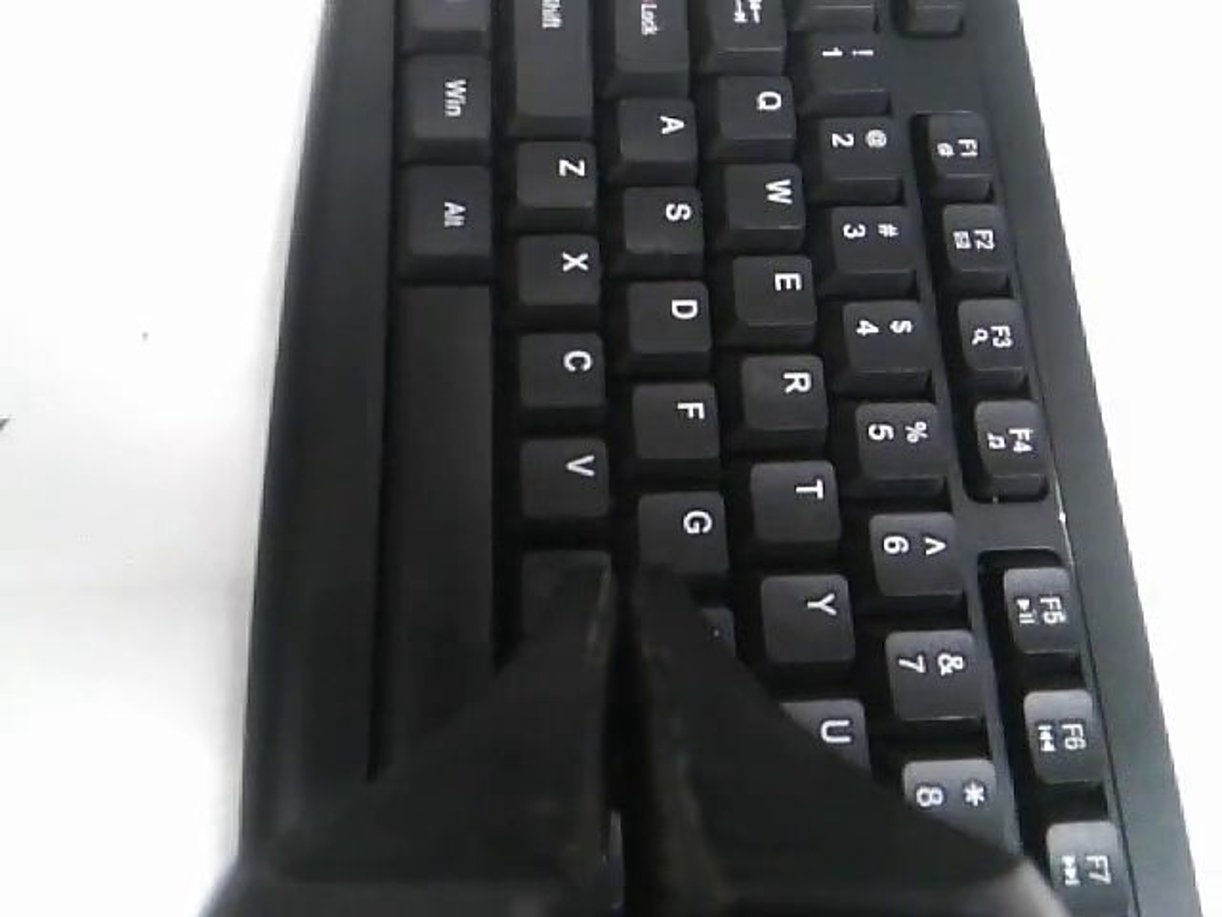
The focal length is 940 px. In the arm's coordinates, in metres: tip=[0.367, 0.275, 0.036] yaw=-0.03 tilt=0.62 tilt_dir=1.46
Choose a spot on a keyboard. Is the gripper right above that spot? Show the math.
Keyboard: at (690, 287)
Spot straight below the gripper: (604, 681)
Error right in the picture ≈ 0.014 m
Error up in the picture ≈ 0.067 m
Picture right, in the arm's axes = (cos(yaw), sin(yaw)) = (cos(-0.03), sin(-0.03)) = (1.000, -0.030)
Picture up, in the arm's axes = (-sin(yaw), cos(yaw)) = (0.030, 1.000)
Move = error right · picture right + error up · picture up = 0.014 · (1.000, -0.030) + 0.067 · (0.030, 1.000) = (0.016, 0.067) m
New position = tip + move = (0.367, 0.275) + (0.016, 0.067) = (0.383, 0.342) m
Length of the move = √(0.016² + 0.067²) = 0.069 m
Lined up (within 0.02 m)? 0.069 ≥ 0.02, so no
